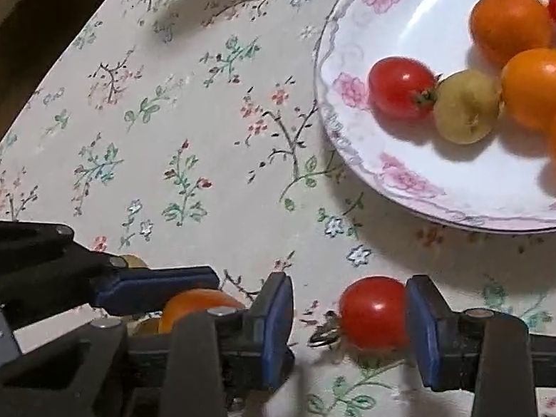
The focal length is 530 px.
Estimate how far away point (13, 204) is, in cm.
32.3
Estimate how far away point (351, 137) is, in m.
0.210
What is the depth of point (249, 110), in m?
0.282
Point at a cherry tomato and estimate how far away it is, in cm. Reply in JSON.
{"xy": [374, 313], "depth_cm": 18.0}
